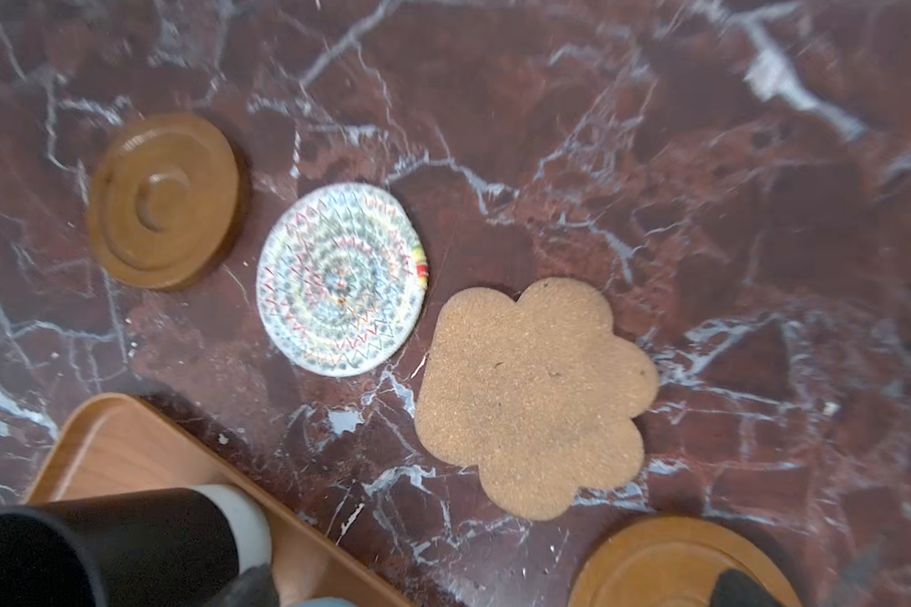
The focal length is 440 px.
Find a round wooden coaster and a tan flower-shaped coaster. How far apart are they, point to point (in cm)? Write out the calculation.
Round wooden coaster: at (167, 191), depth ~ 28.4 cm
Tan flower-shaped coaster: at (535, 387), depth ~ 23.2 cm
Difference in the image plane ~ 25.7 cm
Depth difference = 28.4 - 23.2 = 5.2 cm
Straight-line distance = sqrt(difference in the image plane**2 + depth difference**2) = sqrt(25.7**2 + 5.2**2) = 26.2 cm
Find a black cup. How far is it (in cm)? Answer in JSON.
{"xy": [58, 587], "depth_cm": 20.4}
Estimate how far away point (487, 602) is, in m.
0.230
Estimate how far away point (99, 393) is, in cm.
28.3
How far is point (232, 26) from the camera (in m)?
0.299
